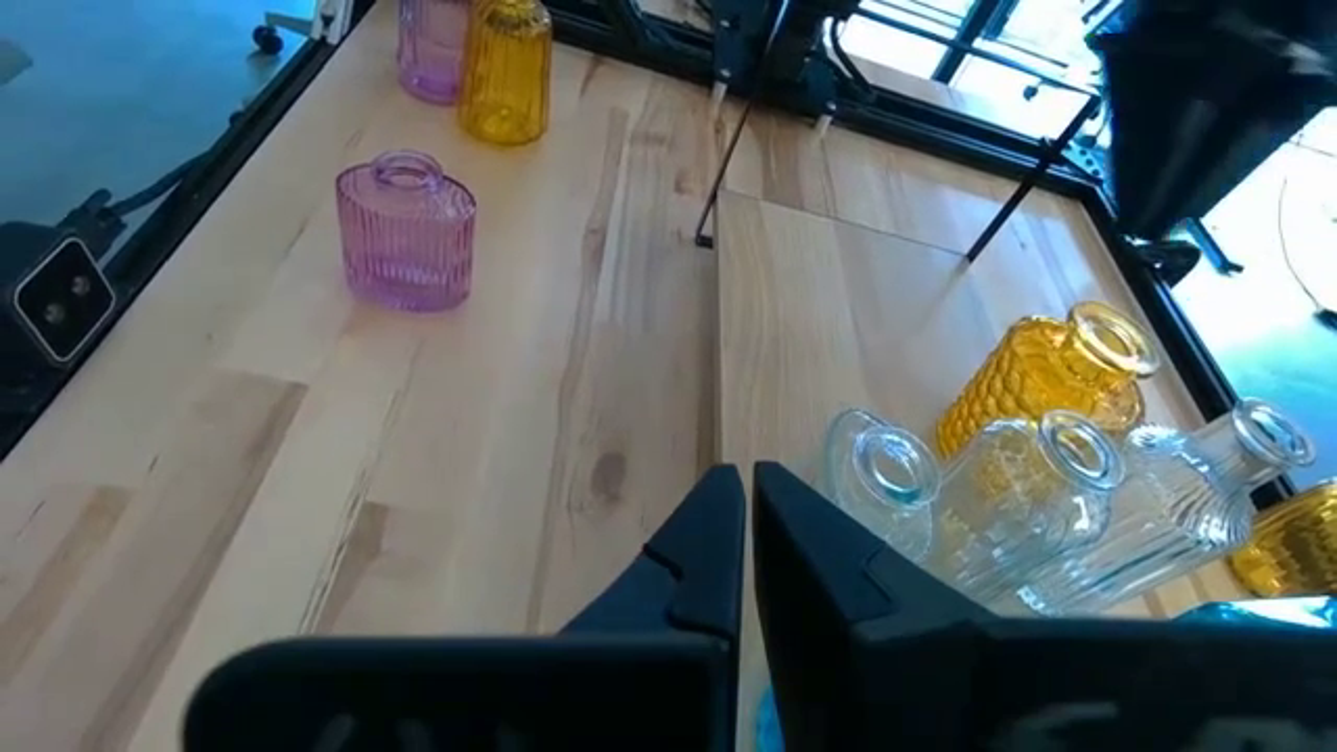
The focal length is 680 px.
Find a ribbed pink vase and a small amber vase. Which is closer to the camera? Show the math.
Ribbed pink vase: at (406, 207), depth ≈ 34.0 cm
Small amber vase: at (508, 49), depth ≈ 46.2 cm
Depths: 34.0 < 46.2
Answer: ribbed pink vase
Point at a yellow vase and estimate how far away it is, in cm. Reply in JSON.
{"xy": [1283, 565], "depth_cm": 42.7}
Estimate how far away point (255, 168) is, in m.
0.420
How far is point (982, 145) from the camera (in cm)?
71.6
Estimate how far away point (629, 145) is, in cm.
55.4
